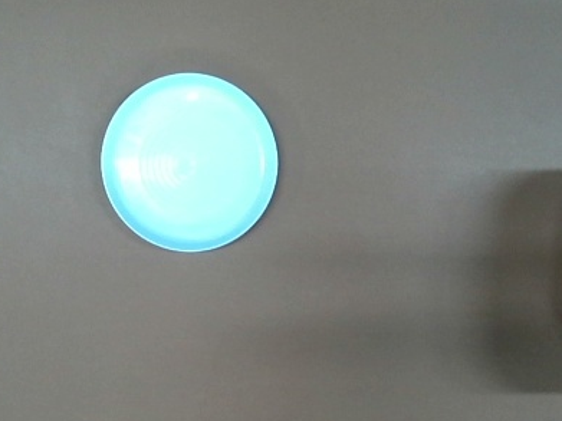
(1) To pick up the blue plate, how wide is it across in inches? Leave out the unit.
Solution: 7.2
